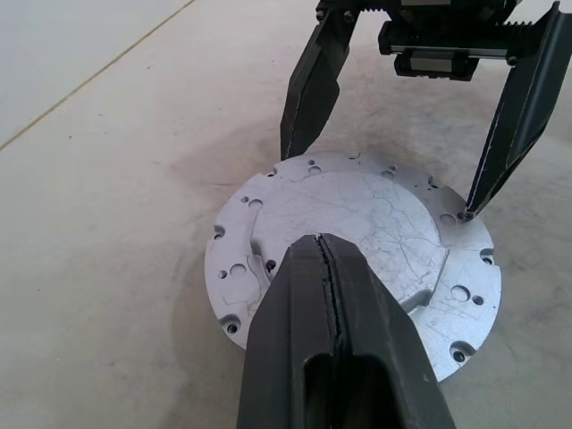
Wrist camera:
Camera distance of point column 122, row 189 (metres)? approx. 0.18 metres
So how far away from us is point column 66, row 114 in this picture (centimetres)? approx. 23 centimetres
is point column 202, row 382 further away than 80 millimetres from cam yes
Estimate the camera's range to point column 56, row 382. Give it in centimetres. approx. 12 centimetres
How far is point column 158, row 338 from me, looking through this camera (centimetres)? approx. 13 centimetres
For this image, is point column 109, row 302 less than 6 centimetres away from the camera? no
